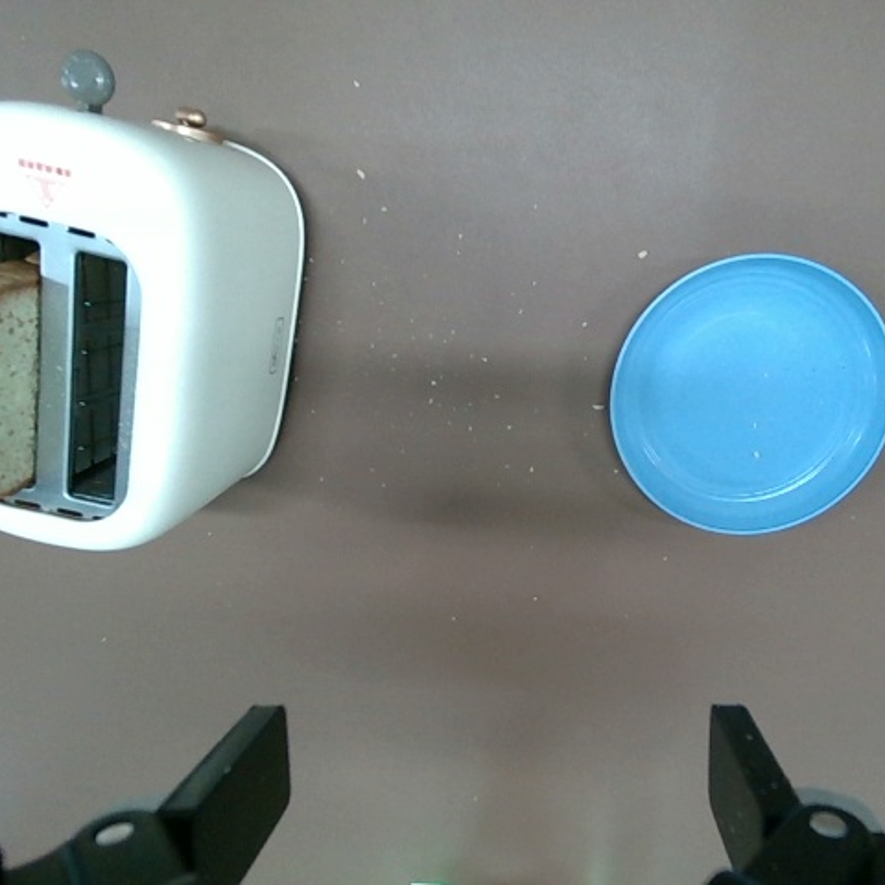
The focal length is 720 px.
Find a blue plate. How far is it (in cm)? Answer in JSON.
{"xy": [753, 391], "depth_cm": 51.0}
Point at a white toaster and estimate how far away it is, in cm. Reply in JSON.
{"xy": [190, 277], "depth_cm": 34.5}
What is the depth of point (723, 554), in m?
0.553
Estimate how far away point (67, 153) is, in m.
0.321
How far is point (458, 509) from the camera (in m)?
0.545
